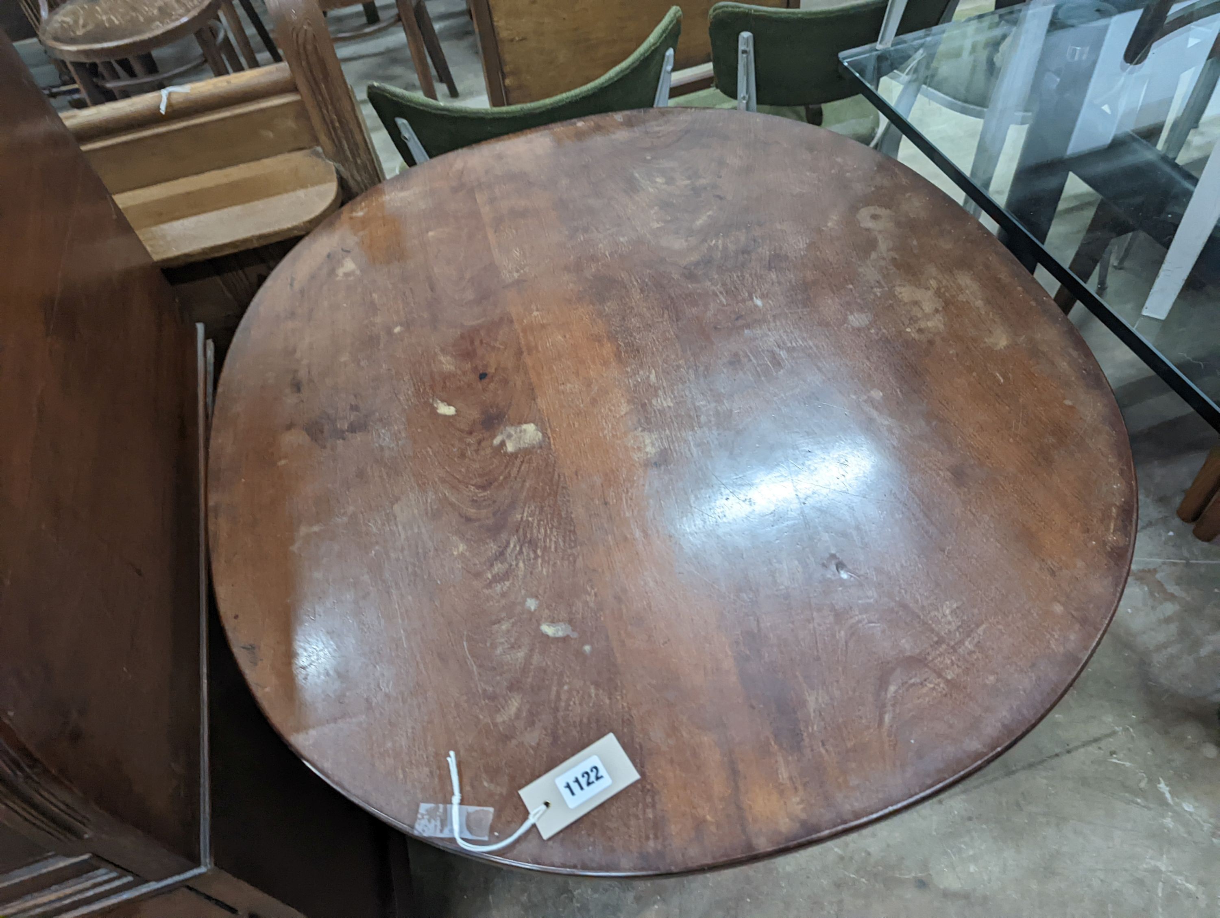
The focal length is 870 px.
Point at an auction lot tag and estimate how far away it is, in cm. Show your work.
Location: (580, 784)
Endpoints: (536, 823), (626, 754)
Span in the image = sqrt((626 - 536)^2 + (823 - 754)^2) = 113 px
Actual span ≈ 10.3 cm
Distance from the camera = focal length * actual span / span in the image = 870 * 10.3 / 113 = 79.3 cm
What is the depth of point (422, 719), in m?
0.825
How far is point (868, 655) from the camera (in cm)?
82.2
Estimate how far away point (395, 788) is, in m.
0.799
